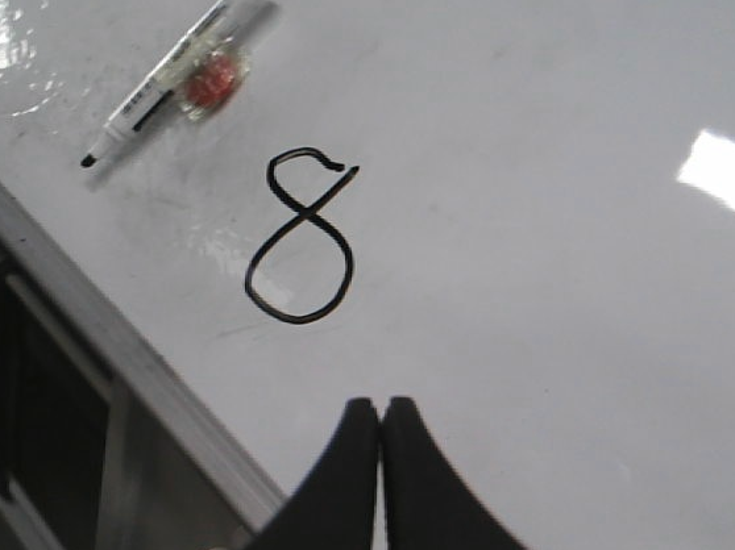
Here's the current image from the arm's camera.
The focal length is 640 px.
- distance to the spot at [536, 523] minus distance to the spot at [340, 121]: -76 mm
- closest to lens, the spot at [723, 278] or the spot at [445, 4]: the spot at [723, 278]
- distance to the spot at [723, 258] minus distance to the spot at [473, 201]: -40 mm
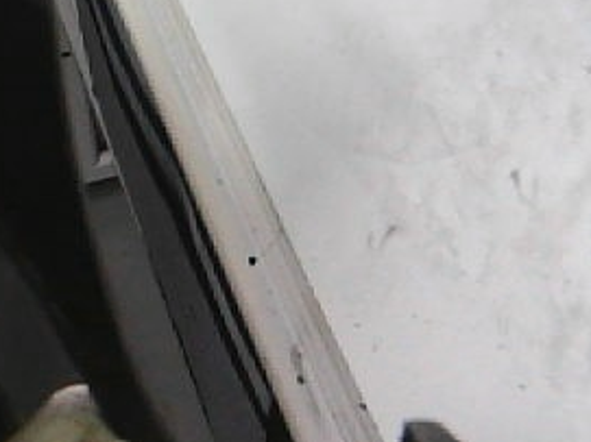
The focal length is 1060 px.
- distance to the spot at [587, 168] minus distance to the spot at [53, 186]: 81 mm
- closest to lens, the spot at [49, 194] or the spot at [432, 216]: the spot at [49, 194]
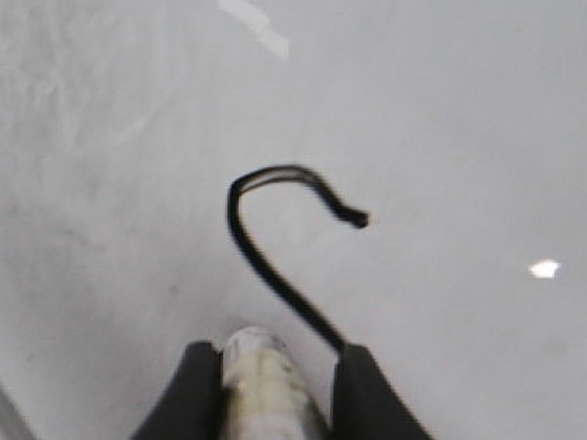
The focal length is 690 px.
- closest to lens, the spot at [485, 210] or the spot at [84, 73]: the spot at [485, 210]
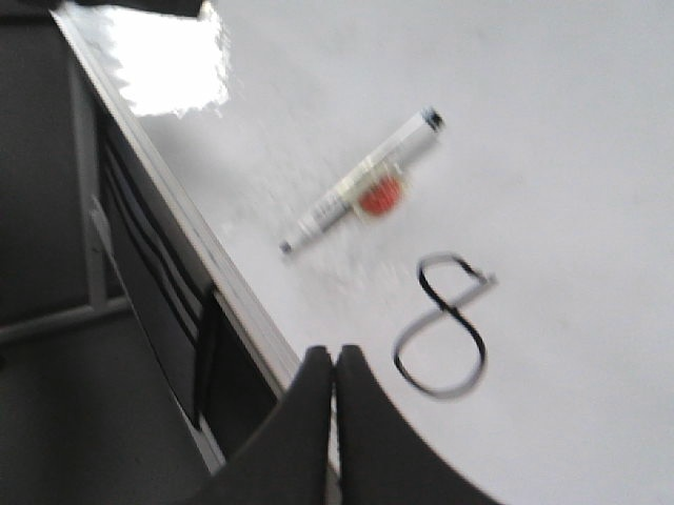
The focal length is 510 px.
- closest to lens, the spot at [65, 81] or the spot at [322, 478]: the spot at [322, 478]
